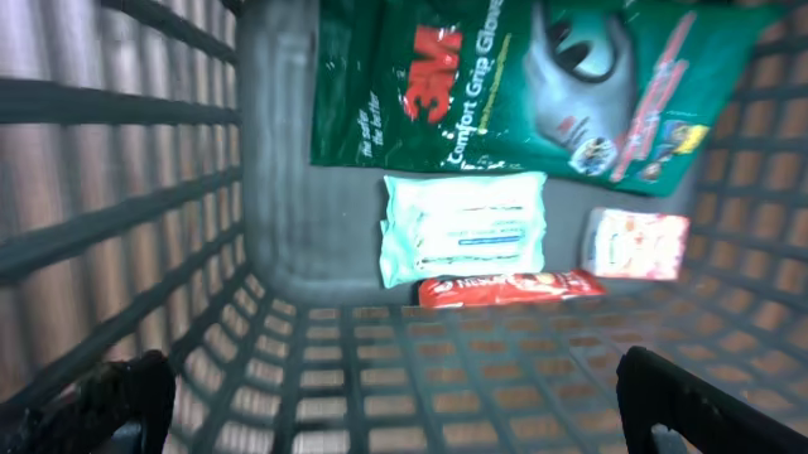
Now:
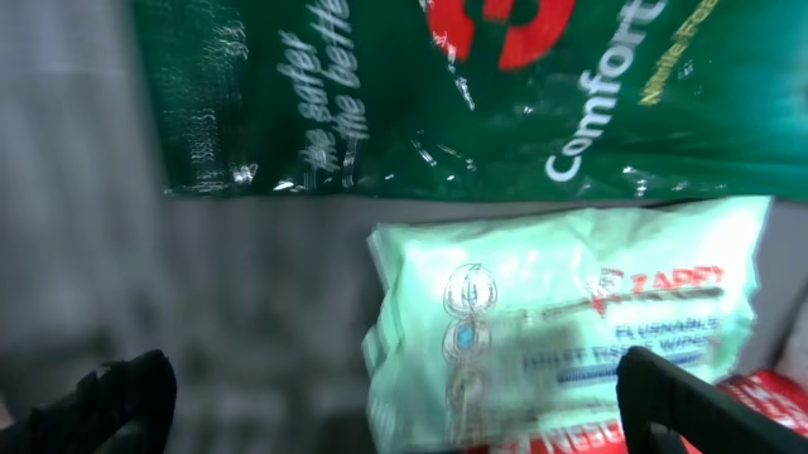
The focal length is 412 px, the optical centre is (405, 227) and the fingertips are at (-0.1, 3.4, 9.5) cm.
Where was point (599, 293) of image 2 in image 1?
[472, 206]
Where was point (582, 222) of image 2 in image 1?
[466, 179]
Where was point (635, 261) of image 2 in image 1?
[487, 194]
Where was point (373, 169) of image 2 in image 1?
[384, 156]
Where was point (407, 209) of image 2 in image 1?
[397, 173]
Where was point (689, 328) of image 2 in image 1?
[511, 223]
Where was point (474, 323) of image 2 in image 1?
[423, 216]
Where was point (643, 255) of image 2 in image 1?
[490, 192]
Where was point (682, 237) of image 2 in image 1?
[506, 185]
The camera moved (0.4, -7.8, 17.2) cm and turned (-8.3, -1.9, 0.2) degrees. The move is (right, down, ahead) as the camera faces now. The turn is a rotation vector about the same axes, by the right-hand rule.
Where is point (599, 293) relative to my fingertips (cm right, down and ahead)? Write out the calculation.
Match in image 1: (472, 206)
Lens distortion: small
Corrected for the turn = (472, 206) rotated by (8.3, 1.9, -0.2) degrees = (487, 145)
Disparity in y = 145 - 293 = -148 px
Pixels from centre = 145 - 227 = -82 px
Depth = (focal length × move down - pixels from centre × move ahead) / disparity = (412 × (-7.8) - (-82) × 17.2) / (-148) = (-3213.6 - (-1410.4)) / (-148) = -1803.2 / (-148) = 12.2 cm
Right of the camera = (x - centre x) × depth / focal length = (599 - 405) × 12.2 / 412 = 5.7 cm
Down from the camera = (y - centre y) × depth / focal length = (293 - 227) × 12.2 / 412 = 2.0 cm
Offset = (right, down, depth) - fingertips = (5.7, 2.0, 12.2) - (-0.1, 3.4, 9.5) = (5.8, -1.4, 2.7) cm
Between the fingers? no
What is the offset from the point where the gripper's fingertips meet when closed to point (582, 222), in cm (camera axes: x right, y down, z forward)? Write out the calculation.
Match in image 1: (466, 179)
Lens distortion: small
Corrected for the turn = (466, 179) rotated by (8.3, 1.9, -0.2) degrees = (482, 116)
Disparity in y = 116 - 222 = -106 px
Pixels from centre = 116 - 227 = -111 px
Depth = (focal length × move down - pixels from centre × move ahead) / disparity = (412 × (-7.8) - (-111) × 17.2) / (-106) = (-3213.6 - (-1909.2)) / (-106) = -1304.4 / (-106) = 12.3 cm
Right of the camera = (x - centre x) × depth / focal length = (582 - 405) × 12.3 / 412 = 5.3 cm
Down from the camera = (y - centre y) × depth / focal length = (222 - 227) × 12.3 / 412 = -0.1 cm
Offset = (right, down, depth) - fingertips = (5.3, -0.1, 12.3) - (-0.1, 3.4, 9.5) = (5.4, -3.5, 2.8) cm
Between the fingers? no
